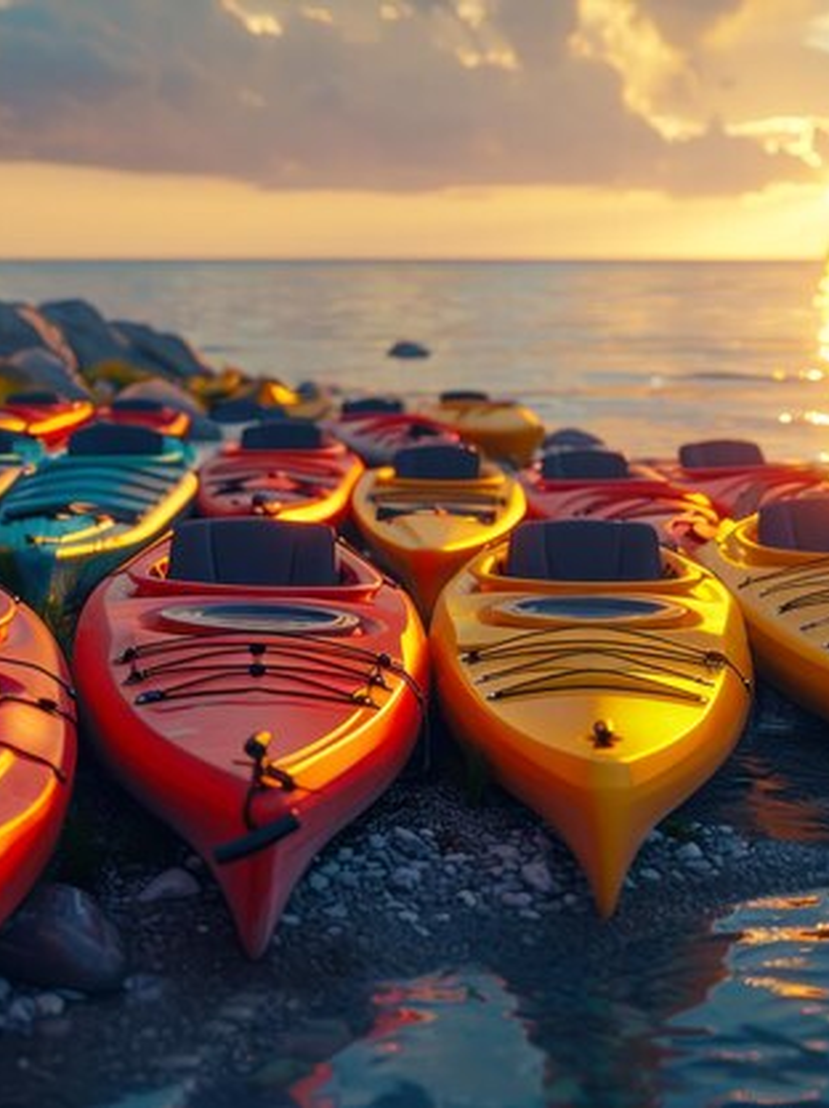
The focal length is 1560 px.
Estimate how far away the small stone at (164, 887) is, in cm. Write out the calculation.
Endpoints: (137, 897), (200, 889)
Real span ≈ 26.4 cm
Span in the image = √((200 - 137)² + (897 - 889)²) = 64 px
Distance = focal length × real span / span in the image = 1560 × 26.4 / 64 = 643.5 cm
